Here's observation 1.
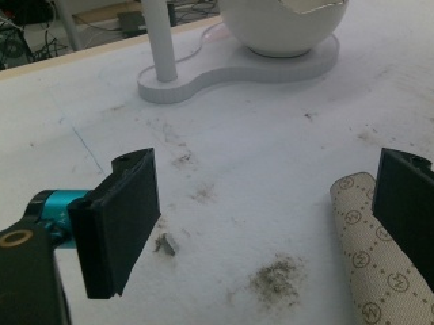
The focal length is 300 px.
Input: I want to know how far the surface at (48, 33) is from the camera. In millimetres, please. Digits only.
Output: 1821
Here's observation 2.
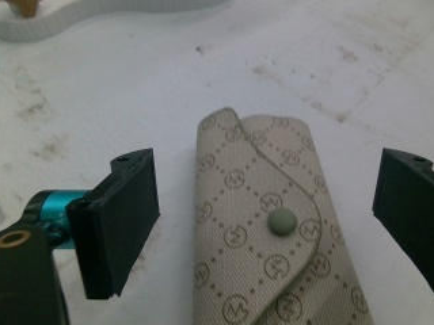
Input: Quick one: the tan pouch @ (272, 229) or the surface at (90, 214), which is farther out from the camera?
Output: tan pouch @ (272, 229)
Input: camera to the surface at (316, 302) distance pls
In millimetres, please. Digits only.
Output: 95
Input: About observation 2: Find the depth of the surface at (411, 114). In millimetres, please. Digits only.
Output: 186
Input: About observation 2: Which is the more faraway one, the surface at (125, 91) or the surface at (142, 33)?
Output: surface at (142, 33)
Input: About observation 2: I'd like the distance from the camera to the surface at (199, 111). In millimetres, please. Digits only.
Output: 188
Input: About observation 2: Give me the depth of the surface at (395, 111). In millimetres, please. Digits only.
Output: 187
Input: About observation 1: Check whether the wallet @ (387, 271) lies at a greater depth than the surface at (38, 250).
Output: yep
